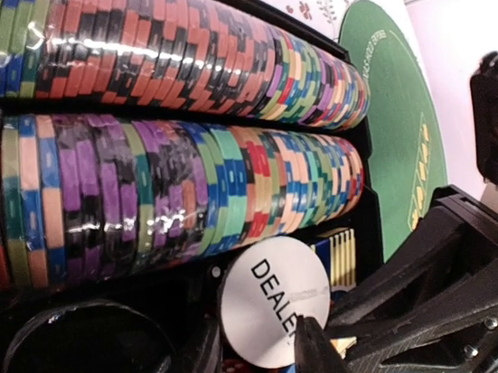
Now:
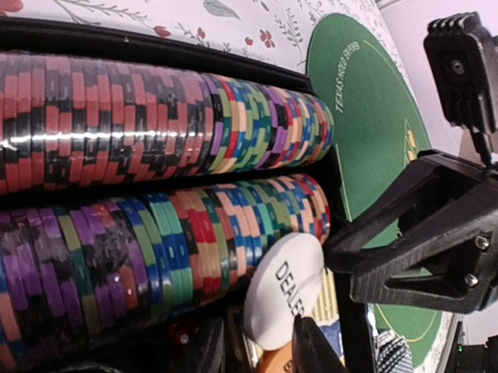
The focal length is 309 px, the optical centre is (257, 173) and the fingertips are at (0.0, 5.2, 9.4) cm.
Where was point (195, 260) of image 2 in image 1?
[251, 190]
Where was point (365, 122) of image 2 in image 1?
[386, 106]
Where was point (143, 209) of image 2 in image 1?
[204, 132]
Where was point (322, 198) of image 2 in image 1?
[357, 159]
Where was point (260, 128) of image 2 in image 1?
[312, 81]
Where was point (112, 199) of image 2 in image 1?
[171, 120]
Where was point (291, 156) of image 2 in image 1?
[331, 117]
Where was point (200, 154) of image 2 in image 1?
[257, 93]
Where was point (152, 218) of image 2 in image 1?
[214, 140]
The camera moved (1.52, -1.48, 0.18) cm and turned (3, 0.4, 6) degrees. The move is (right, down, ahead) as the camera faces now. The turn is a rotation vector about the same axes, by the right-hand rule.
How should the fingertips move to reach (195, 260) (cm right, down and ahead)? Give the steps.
In image 1: (251, 190)
Lens distortion: small
Corrected for the turn = (251, 190) rotated by (-3, -0.4, -6) degrees = (251, 207)
Shift in x = 251 − 195 = 56 px
Pixels from centre = 251 − 257 = -6 px
Depth = (focal length × move right − pixels from centre × move ahead) / shift = (309 × 1.52 − (-6) × 0.18) / 56 = (469.68 − (-1.08)) / 56 = 470.76 / 56 = 8.4 cm
Right of the camera ≈ -1.8 cm
Down from the camera ≈ 2.5 cm
Offset = (right, down, depth) − fingertips = (-1.8, 2.5, 8.4) − (0.0, 5.2, 9.4) = (-1.8, -2.7, -1.0) cm
If I closed now, would that point be between the fingertips? no
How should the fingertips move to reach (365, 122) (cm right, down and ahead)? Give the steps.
In image 1: (386, 106)
Lens distortion: too large to triangulate
Depth ≈ 30.3 cm
Right of the camera ≈ 11.2 cm
Down from the camera ≈ -5.3 cm
Offset = (right, down, depth) − fingertips = (11.2, -5.3, 30.3) − (0.0, 5.2, 9.4) = (11.2, -10.5, 20.9) cm
If I closed now, would that point be between the fingertips? no
